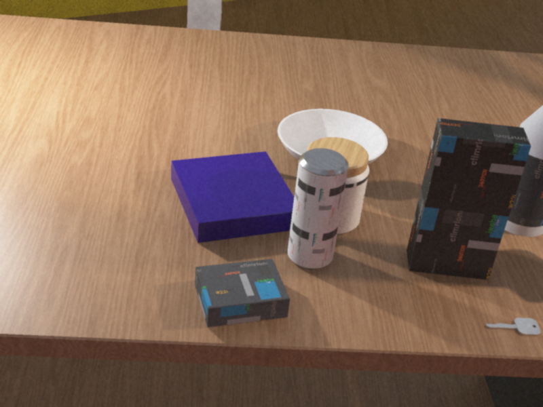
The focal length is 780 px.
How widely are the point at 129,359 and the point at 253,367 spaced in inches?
46.41

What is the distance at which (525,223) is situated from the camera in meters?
0.972

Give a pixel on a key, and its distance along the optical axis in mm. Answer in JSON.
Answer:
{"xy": [520, 326], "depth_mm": 838}

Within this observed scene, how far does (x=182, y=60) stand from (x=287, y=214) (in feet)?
1.634

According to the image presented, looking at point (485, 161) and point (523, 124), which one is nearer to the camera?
point (485, 161)

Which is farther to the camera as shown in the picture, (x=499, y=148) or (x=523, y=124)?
(x=523, y=124)

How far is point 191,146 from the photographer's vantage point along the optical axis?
1.093 m

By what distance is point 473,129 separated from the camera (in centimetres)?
82.0

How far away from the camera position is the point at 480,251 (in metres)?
0.880

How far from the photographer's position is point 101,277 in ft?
2.784

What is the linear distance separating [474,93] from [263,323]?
0.689 metres

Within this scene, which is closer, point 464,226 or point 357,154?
point 464,226

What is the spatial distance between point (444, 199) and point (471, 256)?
85 mm

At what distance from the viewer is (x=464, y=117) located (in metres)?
1.239

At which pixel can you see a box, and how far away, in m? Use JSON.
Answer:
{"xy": [466, 197], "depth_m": 0.842}

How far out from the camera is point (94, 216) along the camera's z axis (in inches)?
36.90

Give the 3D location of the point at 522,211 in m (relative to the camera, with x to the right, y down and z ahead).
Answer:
(0.309, 0.010, 0.965)

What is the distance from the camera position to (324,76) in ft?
4.323

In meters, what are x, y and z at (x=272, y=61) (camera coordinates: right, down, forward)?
(0.002, -0.246, 1.351)
